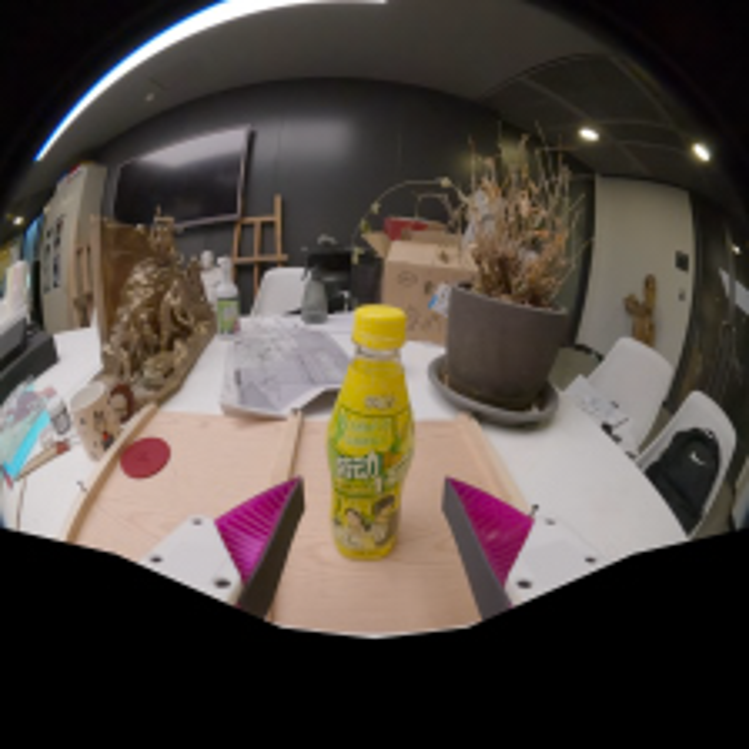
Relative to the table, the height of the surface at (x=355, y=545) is 29mm.
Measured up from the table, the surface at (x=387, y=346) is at 203mm.
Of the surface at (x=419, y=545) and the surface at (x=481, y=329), the surface at (x=419, y=545) is lower.
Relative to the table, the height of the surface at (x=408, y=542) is 0mm.
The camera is 261mm above the table.
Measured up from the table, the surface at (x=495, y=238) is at 295mm.
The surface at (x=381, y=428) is 153mm above the table.
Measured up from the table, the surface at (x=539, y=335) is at 162mm.
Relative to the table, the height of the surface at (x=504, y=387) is 60mm.
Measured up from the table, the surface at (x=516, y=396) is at 44mm.
